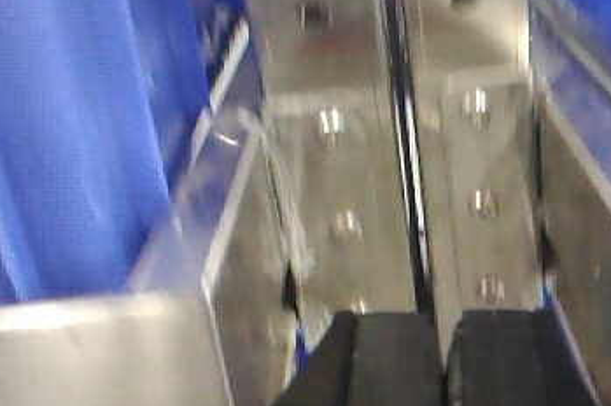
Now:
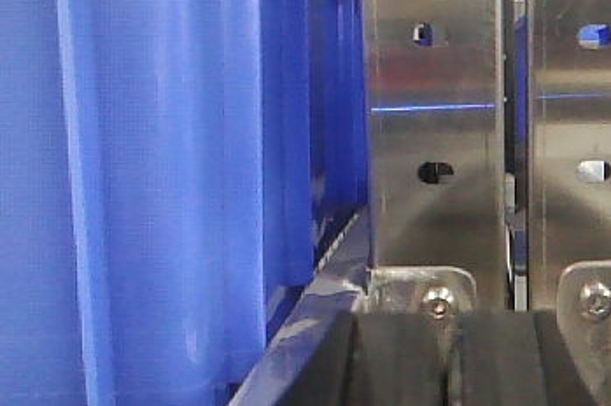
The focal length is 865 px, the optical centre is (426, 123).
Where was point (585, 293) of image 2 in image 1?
[467, 102]
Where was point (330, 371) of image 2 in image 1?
on the gripper
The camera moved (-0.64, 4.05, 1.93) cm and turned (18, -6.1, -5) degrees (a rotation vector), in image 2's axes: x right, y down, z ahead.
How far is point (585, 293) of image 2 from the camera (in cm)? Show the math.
Same point in image 1: (467, 102)
Lens distortion: small
With the camera's turn undone = (467, 102) rotated by (-18, 6.1, 5) degrees = (554, 390)
Disparity in y = 390 − 293 = 97 px
Pixels from centre = 390 − 123 = 267 px
Depth = (focal length × move down − pixels from centre × move ahead) ÷ disparity = (865 × 4.05 − 267 × 1.93) ÷ 97 = (3503.25 − 515.31) ÷ 97 = 2987.94 ÷ 97 = 30.8 cm
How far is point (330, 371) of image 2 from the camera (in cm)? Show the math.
Same point in image 1: it moves with the camera, so can't triangulate
Estimated depth ≈ 9.5 cm
